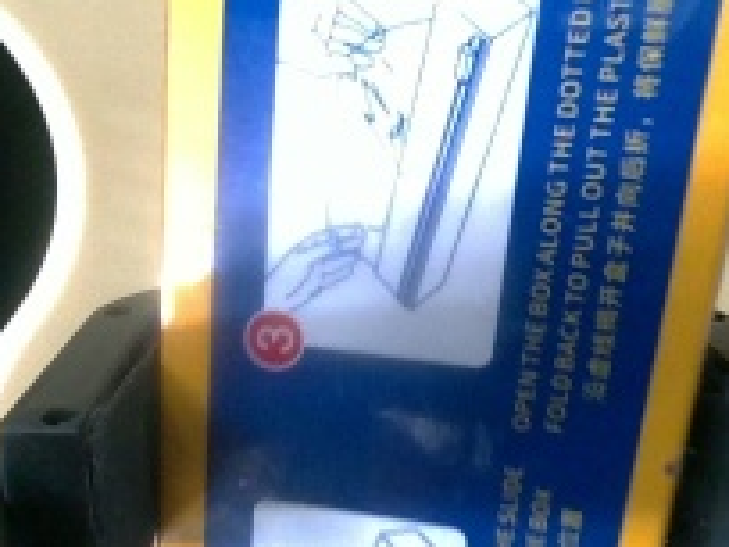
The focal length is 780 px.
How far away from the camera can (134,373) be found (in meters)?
0.079

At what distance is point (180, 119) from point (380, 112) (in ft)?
0.066

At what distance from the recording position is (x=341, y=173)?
77mm

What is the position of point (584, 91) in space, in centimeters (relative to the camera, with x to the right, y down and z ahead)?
(2.0, -1.7, 7.4)

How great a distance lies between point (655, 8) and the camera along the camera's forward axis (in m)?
0.072

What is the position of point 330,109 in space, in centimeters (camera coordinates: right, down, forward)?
(-0.3, -1.6, 7.6)

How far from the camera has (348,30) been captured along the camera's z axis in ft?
0.246

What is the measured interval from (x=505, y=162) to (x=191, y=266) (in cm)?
3.3

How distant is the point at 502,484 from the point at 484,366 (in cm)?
1.3

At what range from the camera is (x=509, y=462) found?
8.0cm

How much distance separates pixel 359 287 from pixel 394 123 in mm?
17

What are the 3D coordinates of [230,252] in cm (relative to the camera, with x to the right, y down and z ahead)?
(-1.4, -0.2, 8.0)

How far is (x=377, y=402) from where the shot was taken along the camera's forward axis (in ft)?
0.263

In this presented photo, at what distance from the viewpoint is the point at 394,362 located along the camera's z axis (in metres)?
0.079

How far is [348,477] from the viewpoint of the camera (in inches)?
3.21

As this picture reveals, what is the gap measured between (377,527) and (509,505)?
0.046 ft

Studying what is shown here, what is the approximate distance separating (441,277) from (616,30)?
1.08 inches

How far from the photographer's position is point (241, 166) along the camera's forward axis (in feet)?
0.256
